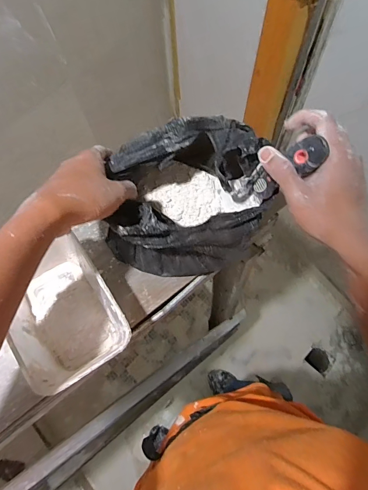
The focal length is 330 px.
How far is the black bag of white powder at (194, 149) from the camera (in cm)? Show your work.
Endpoints: (105, 219), (262, 219)
Real size ≈ 19.9 cm
Size in pixels = 262 - 105 = 157 px
Depth = focal length * real size / size in pixels = 330 * 19.9 / 157 = 41.8 cm
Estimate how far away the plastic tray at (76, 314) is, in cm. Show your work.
Endpoints: (53, 242), (122, 350)
Real size ≈ 16.2 cm
Size in pixels = sqrt((122 - 53)^2 + (350 - 242)^2) = 128 px
Depth = focal length * real size / size in pixels = 330 * 16.2 / 128 = 41.8 cm
